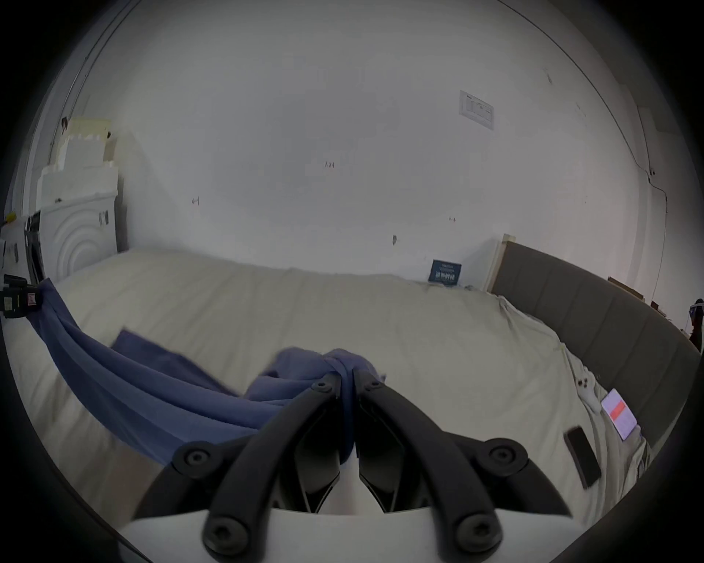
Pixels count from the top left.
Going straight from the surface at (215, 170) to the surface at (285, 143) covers 0.355 metres.
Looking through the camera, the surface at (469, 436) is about 0.236 metres away.
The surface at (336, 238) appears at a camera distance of 0.902 metres.
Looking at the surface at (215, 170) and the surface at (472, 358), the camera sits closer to the surface at (472, 358).
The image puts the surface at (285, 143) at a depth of 0.732 metres.
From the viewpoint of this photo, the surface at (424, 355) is 0.429 metres away.
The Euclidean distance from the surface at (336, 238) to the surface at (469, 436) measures 0.836 metres.
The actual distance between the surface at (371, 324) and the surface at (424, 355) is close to 0.158 metres.
